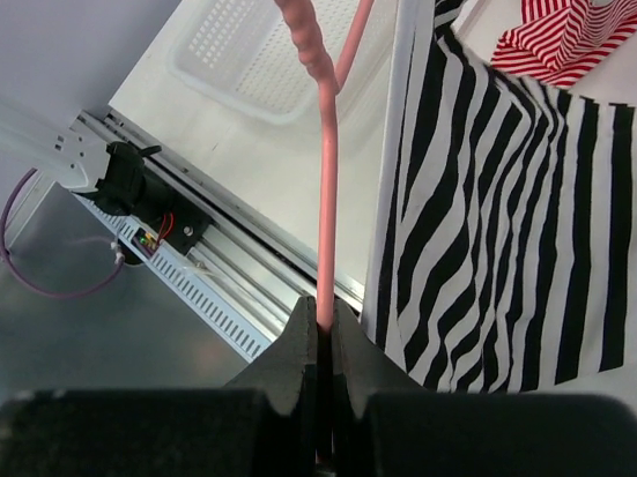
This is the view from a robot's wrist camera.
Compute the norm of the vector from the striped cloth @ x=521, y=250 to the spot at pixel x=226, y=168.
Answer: 43.0 centimeters
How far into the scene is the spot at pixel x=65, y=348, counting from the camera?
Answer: 71.1 centimeters
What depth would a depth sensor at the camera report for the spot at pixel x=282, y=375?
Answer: 8.1 centimeters
